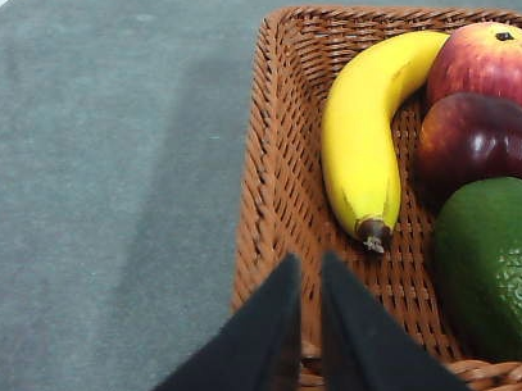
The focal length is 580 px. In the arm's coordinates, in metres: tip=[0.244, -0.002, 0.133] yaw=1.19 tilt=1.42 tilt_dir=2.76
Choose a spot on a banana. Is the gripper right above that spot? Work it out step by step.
Banana: at (364, 131)
Spot straight below the gripper: below the image
Error right in the image ≈ 0.028 m
Error up in the image ≈ 0.165 m
Image right, in the arm's axes = (cos(yaw), sin(yaw)) = (cos(1.19), sin(1.19)) = (0.372, 0.928)
Image up, in the arm's axes = (-sin(yaw), cos(yaw)) = (-0.928, 0.372)
Move = error right × image right + error up × image up = 0.028 × (0.372, 0.928) + 0.165 × (-0.928, 0.372) = (-0.143, 0.087) m
Goal = tip + move = (0.244, -0.002) + (-0.143, 0.087) = (0.101, 0.085) m
Length of the move = √((-0.143)² + 0.087²) = 0.167 m
Lined up (within 0.02 m)? 0.167 ≥ 0.02, so no
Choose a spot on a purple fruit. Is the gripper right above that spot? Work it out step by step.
Purple fruit: at (481, 144)
Spot straight below the gripper: below the image
Error right in the image ≈ 0.079 m
Error up in the image ≈ 0.140 m
Image right, in the arm's axes = (cos(yaw), sin(yaw)) = (cos(1.19), sin(1.19)) = (0.372, 0.928)
Image up, in the arm's axes = (-sin(yaw), cos(yaw)) = (-0.928, 0.372)
Move = error right × image right + error up × image up = 0.079 × (0.372, 0.928) + 0.140 × (-0.928, 0.372) = (-0.101, 0.125) m
Goal = tip + move = (0.244, -0.002) + (-0.101, 0.125) = (0.143, 0.123) m
Length of the move = √((-0.101)² + 0.125²) = 0.161 m
Lined up (within 0.02 m)? 0.161 ≥ 0.02, so no
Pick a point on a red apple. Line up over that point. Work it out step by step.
Red apple: at (490, 64)
Spot straight below the gripper: below the image
Error right in the image ≈ 0.097 m
Error up in the image ≈ 0.200 m
Image right, in the arm's axes = (cos(yaw), sin(yaw)) = (cos(1.19), sin(1.19)) = (0.372, 0.928)
Image up, in the arm's axes = (-sin(yaw), cos(yaw)) = (-0.928, 0.372)
Move = error right × image right + error up × image up = 0.097 × (0.372, 0.928) + 0.200 × (-0.928, 0.372) = (-0.150, 0.164) m
Goal = tip + move = (0.244, -0.002) + (-0.150, 0.164) = (0.094, 0.162) m
Length of the move = √((-0.150)² + 0.164²) = 0.222 m
Lined up before moving (within 0.02 m)? 0.222 ≥ 0.02, so no
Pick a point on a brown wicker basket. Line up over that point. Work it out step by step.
Brown wicker basket: at (277, 155)
Spot straight below the gripper: below the image
Error right in the image ≈ -0.014 m
Error up in the image ≈ 0.119 m
Image right, in the arm's axes = (cos(yaw), sin(yaw)) = (cos(1.19), sin(1.19)) = (0.372, 0.928)
Image up, in the arm's axes = (-sin(yaw), cos(yaw)) = (-0.928, 0.372)
Move = error right × image right + error up × image up = -0.014 × (0.372, 0.928) + 0.119 × (-0.928, 0.372) = (-0.116, 0.031) m
Goal = tip + move = (0.244, -0.002) + (-0.116, 0.031) = (0.128, 0.029) m
Length of the move = √((-0.116)² + 0.031²) = 0.120 m
Lined up before moving (within 0.02 m)? 0.120 ≥ 0.02, so no
